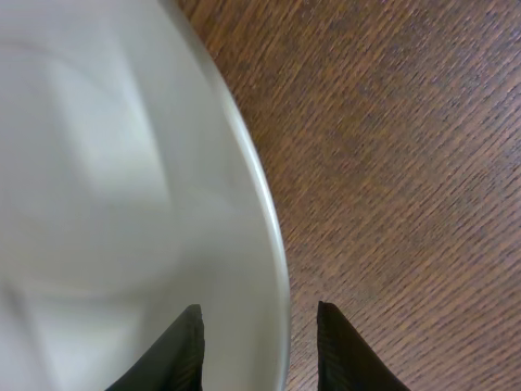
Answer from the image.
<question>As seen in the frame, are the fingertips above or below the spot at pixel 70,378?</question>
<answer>above</answer>
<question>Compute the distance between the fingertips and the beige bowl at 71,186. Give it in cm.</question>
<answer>7.7</answer>
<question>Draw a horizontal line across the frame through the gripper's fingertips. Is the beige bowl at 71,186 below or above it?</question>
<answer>above</answer>
